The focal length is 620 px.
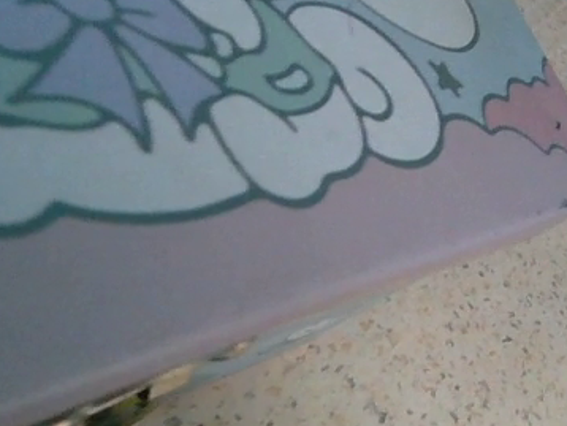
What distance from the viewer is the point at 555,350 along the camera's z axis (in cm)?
20.2

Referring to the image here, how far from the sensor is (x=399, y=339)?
0.525 feet

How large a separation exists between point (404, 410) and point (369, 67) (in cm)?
10.5

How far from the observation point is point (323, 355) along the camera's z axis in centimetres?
14.3

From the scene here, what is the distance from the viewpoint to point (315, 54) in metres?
0.065

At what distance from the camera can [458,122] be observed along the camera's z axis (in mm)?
76

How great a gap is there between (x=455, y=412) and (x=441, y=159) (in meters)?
0.111

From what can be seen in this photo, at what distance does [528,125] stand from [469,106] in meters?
0.013

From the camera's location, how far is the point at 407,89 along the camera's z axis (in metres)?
0.072

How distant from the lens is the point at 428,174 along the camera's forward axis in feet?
0.220

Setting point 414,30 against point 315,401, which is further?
point 315,401

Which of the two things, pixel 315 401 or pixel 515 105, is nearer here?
pixel 515 105

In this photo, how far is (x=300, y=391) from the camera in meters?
0.134

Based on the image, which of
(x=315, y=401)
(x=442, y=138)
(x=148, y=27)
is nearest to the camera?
(x=148, y=27)

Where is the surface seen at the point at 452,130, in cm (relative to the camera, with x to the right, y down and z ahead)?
(2.1, -1.0, 7.4)

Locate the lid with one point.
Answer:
(156, 100)

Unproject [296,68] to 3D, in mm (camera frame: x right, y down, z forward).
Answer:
(1, -14, 62)

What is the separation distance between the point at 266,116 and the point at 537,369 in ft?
0.553
